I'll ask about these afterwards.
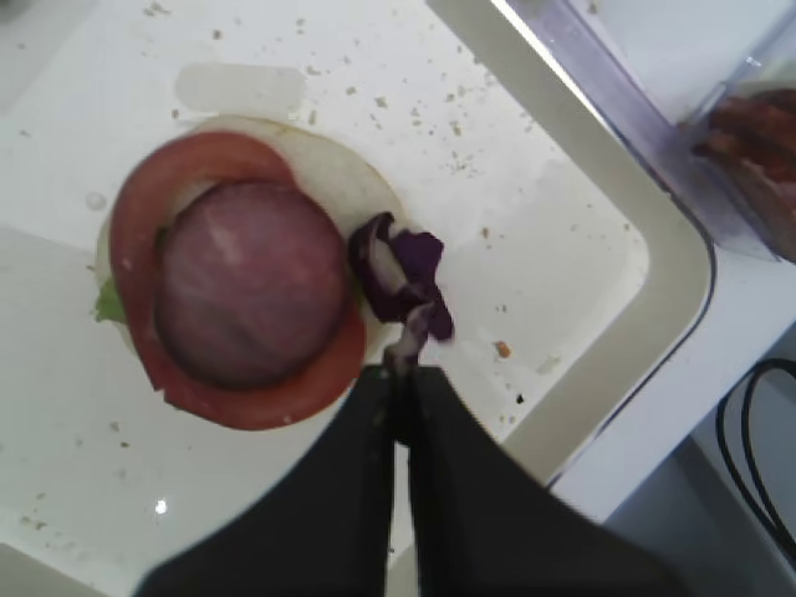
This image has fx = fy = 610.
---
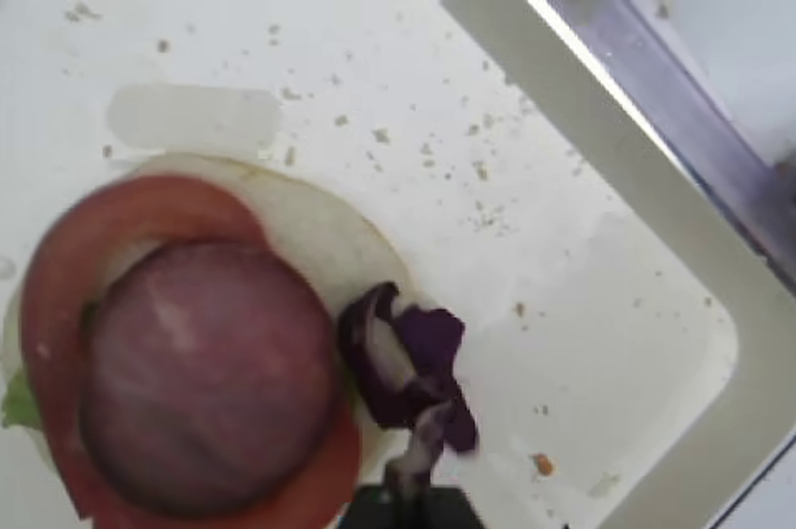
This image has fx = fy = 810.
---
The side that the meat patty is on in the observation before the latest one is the left.
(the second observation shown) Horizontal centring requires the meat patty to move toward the right.
